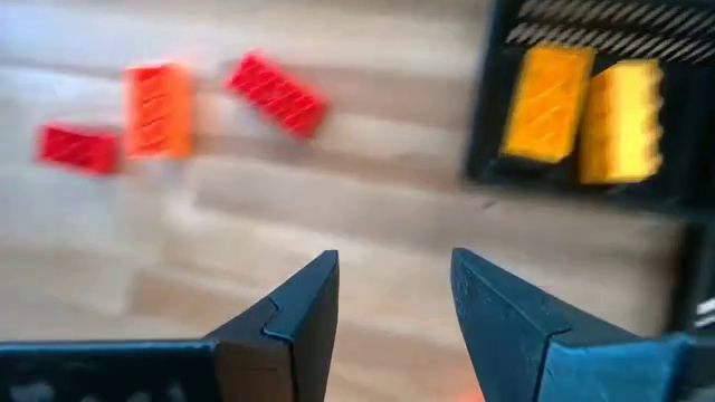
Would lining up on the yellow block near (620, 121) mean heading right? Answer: Yes
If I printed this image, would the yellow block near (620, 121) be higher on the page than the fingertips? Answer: Yes
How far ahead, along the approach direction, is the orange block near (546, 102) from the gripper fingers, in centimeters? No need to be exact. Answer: 13 centimeters
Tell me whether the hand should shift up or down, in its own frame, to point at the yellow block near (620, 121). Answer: Up
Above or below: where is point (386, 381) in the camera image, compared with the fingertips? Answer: Below
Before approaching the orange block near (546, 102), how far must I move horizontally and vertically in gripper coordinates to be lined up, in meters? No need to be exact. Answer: Right: 0.10 meters, then up: 0.04 meters
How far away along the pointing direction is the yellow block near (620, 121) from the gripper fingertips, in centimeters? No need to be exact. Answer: 11 centimeters
